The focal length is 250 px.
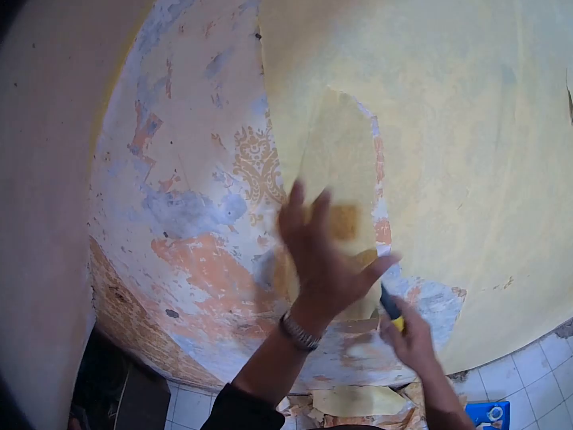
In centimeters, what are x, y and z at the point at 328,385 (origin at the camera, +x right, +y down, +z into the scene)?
(17.3, 90.2, 106.2)

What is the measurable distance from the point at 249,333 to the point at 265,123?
0.631 meters

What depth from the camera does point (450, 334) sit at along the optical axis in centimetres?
69.2

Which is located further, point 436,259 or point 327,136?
point 436,259

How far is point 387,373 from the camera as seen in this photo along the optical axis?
0.927m

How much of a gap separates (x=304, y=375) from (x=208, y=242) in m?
0.858

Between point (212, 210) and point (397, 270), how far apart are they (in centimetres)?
41.4

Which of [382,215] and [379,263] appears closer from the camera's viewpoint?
[379,263]

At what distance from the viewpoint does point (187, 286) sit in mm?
618

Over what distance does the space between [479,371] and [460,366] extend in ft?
1.289

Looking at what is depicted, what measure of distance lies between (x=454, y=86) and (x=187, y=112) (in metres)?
0.428

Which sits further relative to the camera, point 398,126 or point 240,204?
point 240,204

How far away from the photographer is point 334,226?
0.351m

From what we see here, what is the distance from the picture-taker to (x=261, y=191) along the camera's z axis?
417mm

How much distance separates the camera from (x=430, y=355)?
29.7 cm

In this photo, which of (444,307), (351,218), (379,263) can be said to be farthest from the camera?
(444,307)

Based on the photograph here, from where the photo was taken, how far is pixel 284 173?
395mm

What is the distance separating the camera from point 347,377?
96.8 cm

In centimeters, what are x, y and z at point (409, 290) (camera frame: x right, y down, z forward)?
(30.1, 19.4, 54.1)

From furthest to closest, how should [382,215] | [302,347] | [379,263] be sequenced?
[382,215], [302,347], [379,263]

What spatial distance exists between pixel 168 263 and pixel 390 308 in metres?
0.518

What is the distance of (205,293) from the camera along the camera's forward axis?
62.5 centimetres

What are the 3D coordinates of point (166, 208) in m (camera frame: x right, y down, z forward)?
(-0.255, -0.011, 0.472)
